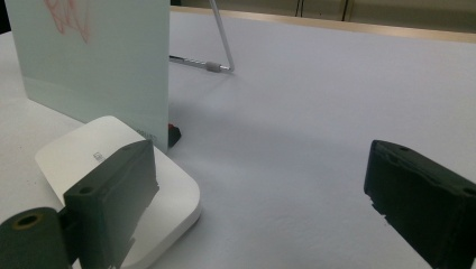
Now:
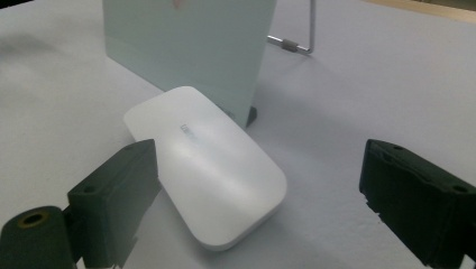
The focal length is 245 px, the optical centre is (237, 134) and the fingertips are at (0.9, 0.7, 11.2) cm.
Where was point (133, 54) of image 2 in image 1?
[52, 92]
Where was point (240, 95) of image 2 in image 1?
[156, 116]
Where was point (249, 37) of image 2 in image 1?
[153, 60]
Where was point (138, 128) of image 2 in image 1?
[50, 165]
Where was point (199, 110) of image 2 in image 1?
[115, 136]
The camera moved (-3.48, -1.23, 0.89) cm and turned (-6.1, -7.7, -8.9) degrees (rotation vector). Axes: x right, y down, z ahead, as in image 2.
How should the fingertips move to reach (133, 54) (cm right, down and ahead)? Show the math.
Same point in image 1: (52, 92)
Lens distortion: small
Corrected for the turn = (52, 92) rotated by (6.1, 7.7, 8.9) degrees = (105, 45)
Disparity in x = 105 − 133 = -28 px
Pixels from centre = 105 − 237 = -132 px
Depth = (focal length × move right − pixels from centre × move ahead) / disparity = (245 × (-3.48) − (-132) × 0.89) / (-28) = (-852.6 − (-117.48)) / (-28) = -735.12 / (-28) = 26.3 cm
Right of the camera ≈ -11.3 cm
Down from the camera ≈ -8.7 cm
Offset = (right, down, depth) − fingertips = (-11.3, -8.7, 26.3) − (0.9, 0.7, 11.2) = (-12.2, -9.4, 15.1) cm
Between the fingers? no
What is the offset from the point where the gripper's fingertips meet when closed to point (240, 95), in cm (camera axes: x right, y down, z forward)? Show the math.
Same point in image 1: (156, 116)
Lens distortion: small
Corrected for the turn = (156, 116) rotated by (6.1, 7.7, 8.9) degrees = (196, 81)
Disparity in x = 196 − 240 = -44 px
Pixels from centre = 196 − 237 = -41 px
Depth = (focal length × move right − pixels from centre × move ahead) / disparity = (245 × (-3.48) − (-41) × 0.89) / (-44) = (-852.6 − (-36.49)) / (-44) = -816.11 / (-44) = 18.5 cm
Right of the camera = (x − centre x) × depth / focal length = (240 − 237) × 18.5 / 245 = 0.2 cm
Down from the camera = (y − centre y) × depth / focal length = (95 − 134) × 18.5 / 245 = -2.9 cm
Offset = (right, down, depth) − fingertips = (0.2, -2.9, 18.5) − (0.9, 0.7, 11.2) = (-0.7, -3.6, 7.3) cm
Between the fingers? no
